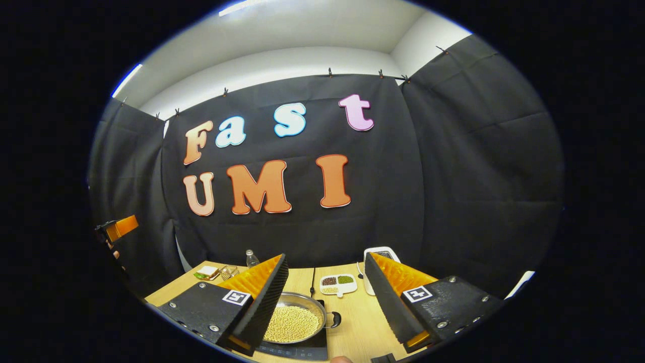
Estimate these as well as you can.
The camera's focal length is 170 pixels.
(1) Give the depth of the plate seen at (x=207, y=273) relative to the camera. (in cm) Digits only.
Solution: 54.9
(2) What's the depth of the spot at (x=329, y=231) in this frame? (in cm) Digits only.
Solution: 82.0
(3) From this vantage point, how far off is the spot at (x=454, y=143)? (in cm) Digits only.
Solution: 59.2
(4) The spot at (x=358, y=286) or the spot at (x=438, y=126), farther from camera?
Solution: spot at (x=438, y=126)
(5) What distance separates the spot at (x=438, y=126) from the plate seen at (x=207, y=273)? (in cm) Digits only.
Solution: 154.2
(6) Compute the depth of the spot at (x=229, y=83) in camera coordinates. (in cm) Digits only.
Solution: 85.9
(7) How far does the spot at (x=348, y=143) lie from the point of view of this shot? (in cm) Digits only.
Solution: 82.6
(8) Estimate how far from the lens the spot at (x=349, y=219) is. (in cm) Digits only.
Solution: 82.3
